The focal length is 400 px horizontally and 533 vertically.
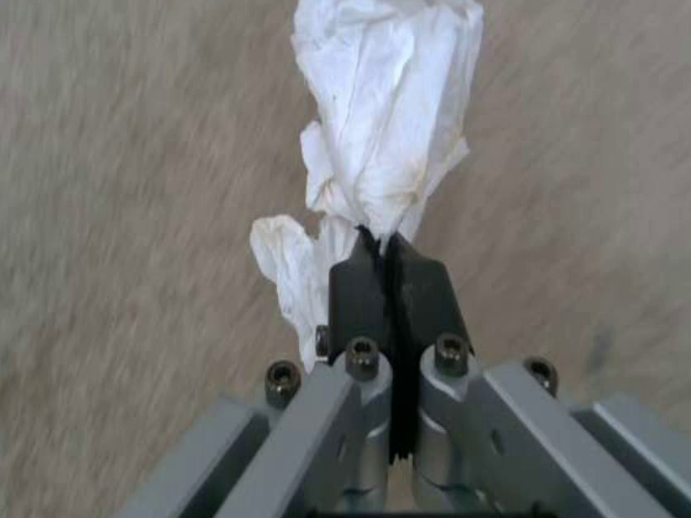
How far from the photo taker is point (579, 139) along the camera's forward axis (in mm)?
182

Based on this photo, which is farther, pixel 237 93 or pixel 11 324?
pixel 237 93

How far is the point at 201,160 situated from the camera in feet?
0.631

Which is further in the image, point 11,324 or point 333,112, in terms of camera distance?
point 11,324

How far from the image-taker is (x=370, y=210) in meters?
0.132

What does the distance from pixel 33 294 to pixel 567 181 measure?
0.768 ft

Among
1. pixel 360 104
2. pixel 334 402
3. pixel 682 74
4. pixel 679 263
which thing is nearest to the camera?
pixel 334 402

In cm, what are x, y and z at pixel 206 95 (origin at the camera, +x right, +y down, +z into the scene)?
(-7.2, -6.4, 20.8)

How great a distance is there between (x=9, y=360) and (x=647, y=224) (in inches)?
10.34

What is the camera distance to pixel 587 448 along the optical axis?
0.064 meters

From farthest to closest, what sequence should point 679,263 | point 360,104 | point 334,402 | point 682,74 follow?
point 682,74
point 679,263
point 360,104
point 334,402

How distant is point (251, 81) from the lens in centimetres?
20.9

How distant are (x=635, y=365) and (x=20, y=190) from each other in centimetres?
27.2

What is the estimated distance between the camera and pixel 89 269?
17.4 centimetres

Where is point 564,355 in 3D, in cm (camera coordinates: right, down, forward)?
(8.1, 2.6, 14.7)

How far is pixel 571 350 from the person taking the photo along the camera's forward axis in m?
0.148

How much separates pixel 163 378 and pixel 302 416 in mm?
102

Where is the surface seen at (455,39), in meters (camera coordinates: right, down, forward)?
(0.036, -0.054, 0.130)

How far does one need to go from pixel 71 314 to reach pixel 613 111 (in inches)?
9.87

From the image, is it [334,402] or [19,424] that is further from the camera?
[19,424]

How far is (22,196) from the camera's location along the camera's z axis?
191 mm

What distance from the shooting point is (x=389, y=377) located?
0.298 feet

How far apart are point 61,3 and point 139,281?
0.168 metres
